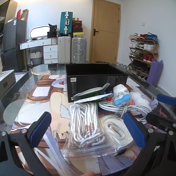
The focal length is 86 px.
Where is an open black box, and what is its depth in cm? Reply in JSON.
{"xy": [96, 76], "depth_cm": 19.9}
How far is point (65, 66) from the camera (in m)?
0.257
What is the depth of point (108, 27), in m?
2.057
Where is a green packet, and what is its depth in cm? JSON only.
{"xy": [89, 93], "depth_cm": 16.6}
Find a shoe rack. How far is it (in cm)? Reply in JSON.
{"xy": [142, 52], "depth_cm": 140.4}
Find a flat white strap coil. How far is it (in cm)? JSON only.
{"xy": [117, 128], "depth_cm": 13.8}
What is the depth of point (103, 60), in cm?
257.8
